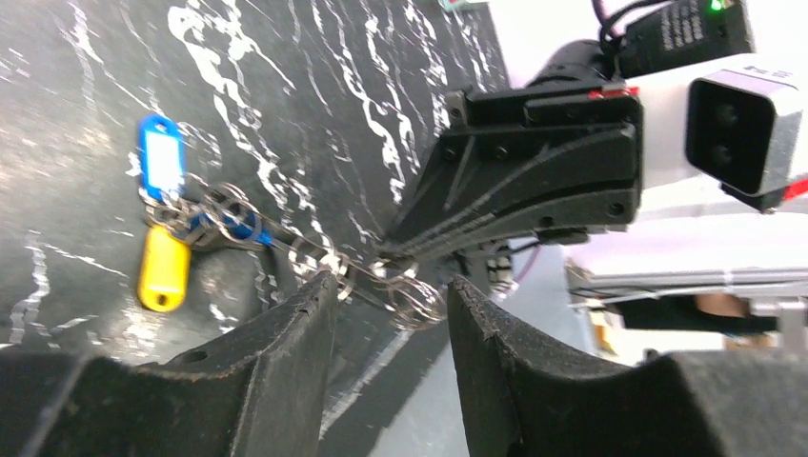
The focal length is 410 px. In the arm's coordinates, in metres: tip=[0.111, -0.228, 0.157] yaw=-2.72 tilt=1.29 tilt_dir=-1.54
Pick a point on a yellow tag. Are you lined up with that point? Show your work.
Yellow tag: at (167, 254)
Going straight down, the gripper lands at: (189, 295)
Gap right in the picture ≈ -0.017 m
Gap up in the picture ≈ 0.021 m
Picture right, in the arm's axes = (cos(yaw), sin(yaw)) = (cos(-2.72), sin(-2.72)) = (-0.912, -0.409)
Picture up, in the arm's axes = (-sin(yaw), cos(yaw)) = (0.409, -0.912)
Move = gap right × picture right + gap up × picture up = -0.017 × (-0.912, -0.409) + 0.021 × (0.409, -0.912) = (0.024, -0.012) m
Goal = tip + move = (0.111, -0.228) + (0.024, -0.012) = (0.135, -0.240) m
Distance to move = √(0.024² + (-0.012)²) = 0.027 m
Lined up (within 0.02 m)? 0.027 ≥ 0.02, so no
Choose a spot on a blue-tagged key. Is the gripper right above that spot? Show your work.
Blue-tagged key: at (161, 151)
Going straight down, the gripper lands at: (189, 295)
Gap right in the picture ≈ -0.025 m
Gap up in the picture ≈ 0.079 m
Picture right, in the arm's axes = (cos(yaw), sin(yaw)) = (cos(-2.72), sin(-2.72)) = (-0.912, -0.409)
Picture up, in the arm's axes = (-sin(yaw), cos(yaw)) = (0.409, -0.912)
Move = gap right × picture right + gap up × picture up = -0.025 × (-0.912, -0.409) + 0.079 × (0.409, -0.912) = (0.055, -0.062) m
Goal = tip + move = (0.111, -0.228) + (0.055, -0.062) = (0.166, -0.290) m
Distance to move = √(0.055² + (-0.062)²) = 0.083 m
Lined up (within 0.02 m)? 0.083 ≥ 0.02, so no
